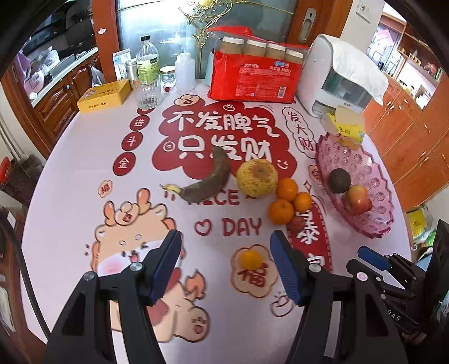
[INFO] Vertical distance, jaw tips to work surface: 149 mm
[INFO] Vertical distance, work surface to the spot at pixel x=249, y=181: 50 mm
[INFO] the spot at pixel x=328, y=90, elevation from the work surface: 124 mm
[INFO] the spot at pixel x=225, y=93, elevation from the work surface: 32 mm
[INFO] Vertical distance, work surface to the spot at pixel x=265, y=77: 92 mm
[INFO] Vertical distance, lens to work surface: 279 mm
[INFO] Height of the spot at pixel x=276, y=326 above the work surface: 0 mm
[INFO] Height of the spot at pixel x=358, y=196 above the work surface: 59 mm
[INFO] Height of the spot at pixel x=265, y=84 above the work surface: 69 mm
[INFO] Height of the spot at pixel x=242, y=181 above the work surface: 43 mm
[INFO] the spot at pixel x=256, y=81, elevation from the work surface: 78 mm
